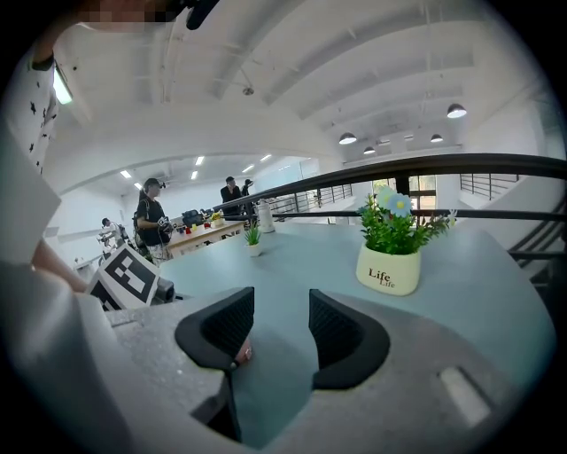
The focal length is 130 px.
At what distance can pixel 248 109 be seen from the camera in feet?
9.096

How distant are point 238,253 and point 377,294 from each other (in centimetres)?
49.7

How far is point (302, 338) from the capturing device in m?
0.160

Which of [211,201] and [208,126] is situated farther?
[211,201]

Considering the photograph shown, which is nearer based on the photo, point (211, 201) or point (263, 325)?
point (263, 325)

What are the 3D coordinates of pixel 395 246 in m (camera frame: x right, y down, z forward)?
(0.181, 0.032, 0.171)

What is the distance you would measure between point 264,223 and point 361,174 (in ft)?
1.832

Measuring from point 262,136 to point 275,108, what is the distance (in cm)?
112.9

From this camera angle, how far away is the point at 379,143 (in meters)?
4.067

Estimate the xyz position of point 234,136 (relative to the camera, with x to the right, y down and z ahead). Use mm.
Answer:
(-1073, -2084, 2738)

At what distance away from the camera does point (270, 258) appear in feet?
1.445

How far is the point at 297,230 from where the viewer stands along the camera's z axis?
26.98 inches

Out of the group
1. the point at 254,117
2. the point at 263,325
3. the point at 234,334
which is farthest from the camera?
the point at 254,117

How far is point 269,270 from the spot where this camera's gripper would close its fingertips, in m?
0.277

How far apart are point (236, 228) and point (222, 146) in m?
2.317

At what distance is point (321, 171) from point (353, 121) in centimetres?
221.0

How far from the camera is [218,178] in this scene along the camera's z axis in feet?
17.154

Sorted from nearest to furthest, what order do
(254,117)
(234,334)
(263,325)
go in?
(234,334) < (263,325) < (254,117)

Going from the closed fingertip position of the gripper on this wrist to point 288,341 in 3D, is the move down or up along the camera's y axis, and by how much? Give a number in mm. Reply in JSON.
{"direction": "down", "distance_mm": 116}

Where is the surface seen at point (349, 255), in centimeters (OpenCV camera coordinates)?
(19.5, 8.5, 34.6)

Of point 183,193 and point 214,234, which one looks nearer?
point 214,234

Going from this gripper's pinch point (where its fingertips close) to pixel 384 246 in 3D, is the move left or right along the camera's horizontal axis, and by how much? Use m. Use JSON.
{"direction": "right", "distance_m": 0.179}

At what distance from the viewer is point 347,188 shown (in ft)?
18.870

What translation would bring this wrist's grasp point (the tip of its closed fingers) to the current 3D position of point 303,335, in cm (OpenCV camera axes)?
(4.2, 11.0, 5.7)

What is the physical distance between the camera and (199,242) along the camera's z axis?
1.167 m

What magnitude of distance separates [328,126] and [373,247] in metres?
5.570

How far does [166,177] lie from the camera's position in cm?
420.2
